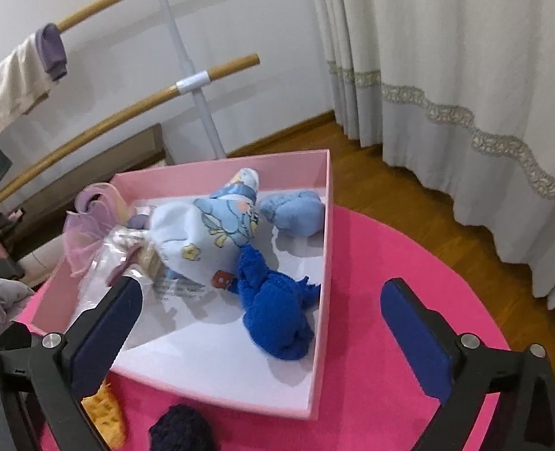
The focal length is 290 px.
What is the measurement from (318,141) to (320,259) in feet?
4.826

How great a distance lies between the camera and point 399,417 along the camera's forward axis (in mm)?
147

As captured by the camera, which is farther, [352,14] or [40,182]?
[40,182]

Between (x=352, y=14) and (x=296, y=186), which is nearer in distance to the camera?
(x=296, y=186)

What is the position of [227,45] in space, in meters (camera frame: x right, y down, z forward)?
(-0.241, -0.896, 1.210)

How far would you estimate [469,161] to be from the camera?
803 mm

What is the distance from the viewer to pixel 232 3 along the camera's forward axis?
1.064 meters

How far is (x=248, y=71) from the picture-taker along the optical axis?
4.426 ft

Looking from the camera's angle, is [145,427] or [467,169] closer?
[145,427]

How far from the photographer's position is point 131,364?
20.5 centimetres

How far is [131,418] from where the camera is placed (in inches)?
6.79

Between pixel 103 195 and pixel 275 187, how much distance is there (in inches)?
7.63

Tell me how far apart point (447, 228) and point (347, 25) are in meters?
0.939

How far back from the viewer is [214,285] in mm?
213

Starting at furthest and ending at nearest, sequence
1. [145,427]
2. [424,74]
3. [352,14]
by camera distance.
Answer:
[352,14]
[424,74]
[145,427]

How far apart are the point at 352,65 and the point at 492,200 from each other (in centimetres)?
84.6

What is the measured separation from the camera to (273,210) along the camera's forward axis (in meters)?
0.246

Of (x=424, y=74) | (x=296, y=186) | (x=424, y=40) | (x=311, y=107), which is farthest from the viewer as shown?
(x=311, y=107)

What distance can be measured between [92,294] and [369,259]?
260 millimetres

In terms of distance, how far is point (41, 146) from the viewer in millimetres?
1074

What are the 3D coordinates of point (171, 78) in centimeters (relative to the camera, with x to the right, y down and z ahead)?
(-51.9, -71.4, 120.0)

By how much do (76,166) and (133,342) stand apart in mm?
1435

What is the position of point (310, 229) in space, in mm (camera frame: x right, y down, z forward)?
(28, 3, 243)
